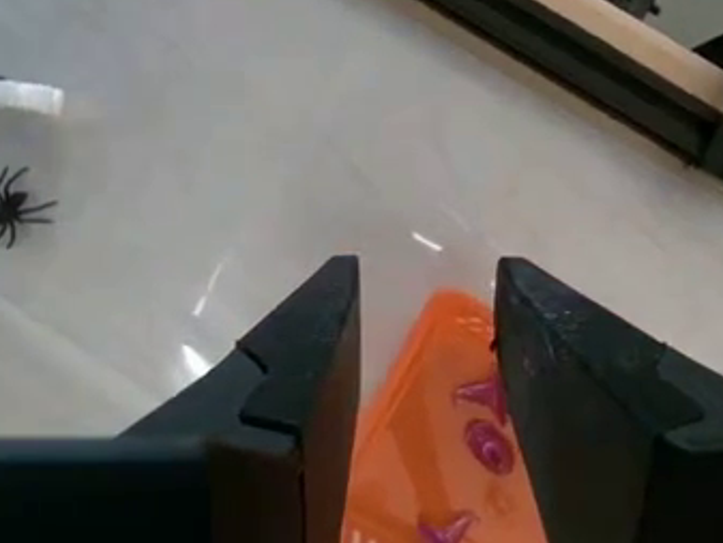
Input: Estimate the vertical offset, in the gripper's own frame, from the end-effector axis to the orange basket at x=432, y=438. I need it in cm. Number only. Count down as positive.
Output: 14.1
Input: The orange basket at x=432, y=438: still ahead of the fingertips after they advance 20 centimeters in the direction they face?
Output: Nope.
